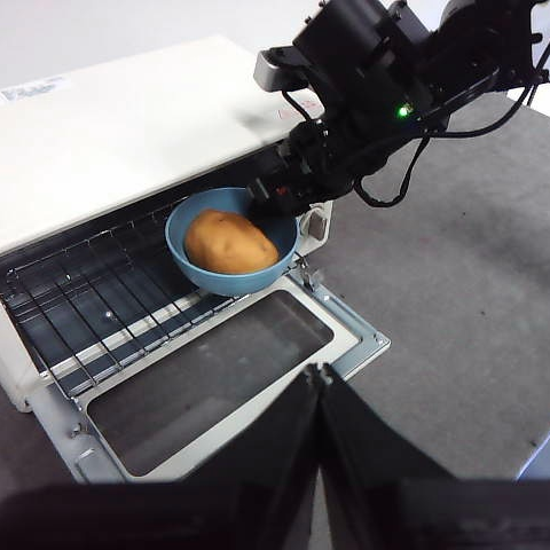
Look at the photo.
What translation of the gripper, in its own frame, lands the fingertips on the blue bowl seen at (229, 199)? 8.8 cm left, 3.9 cm down and 40.5 cm forward.
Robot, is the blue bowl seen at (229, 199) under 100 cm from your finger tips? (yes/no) Yes.
